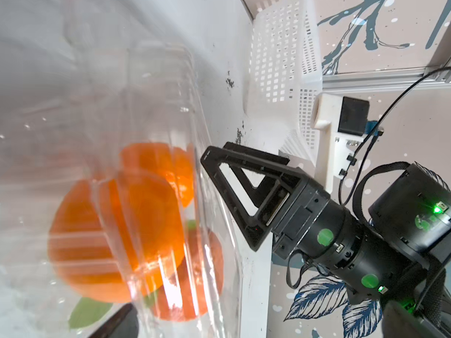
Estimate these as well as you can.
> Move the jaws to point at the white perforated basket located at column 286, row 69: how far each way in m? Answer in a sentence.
For a straight-on approach to the white perforated basket, shift the end effector 0.045 meters to the right and 0.041 meters up.
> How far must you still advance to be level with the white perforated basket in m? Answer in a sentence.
The forward distance from the fingertips along the gripper's axis to the white perforated basket is 0.371 meters.
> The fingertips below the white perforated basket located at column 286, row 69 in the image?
Yes.
